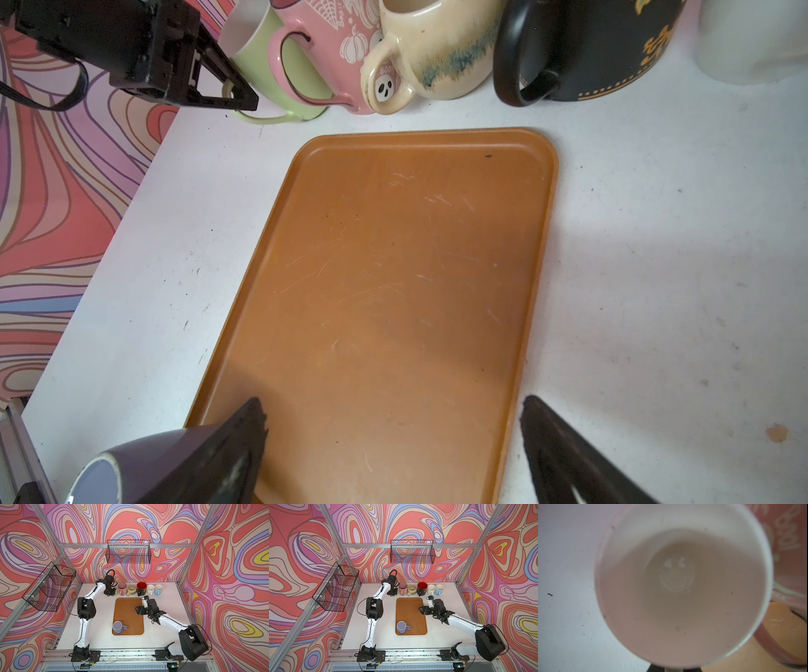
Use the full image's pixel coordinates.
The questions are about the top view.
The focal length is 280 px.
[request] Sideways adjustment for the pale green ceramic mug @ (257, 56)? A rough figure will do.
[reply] 0.11 metres to the left, approximately.
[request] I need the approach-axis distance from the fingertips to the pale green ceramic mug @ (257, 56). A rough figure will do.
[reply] 0.24 metres from the fingertips.
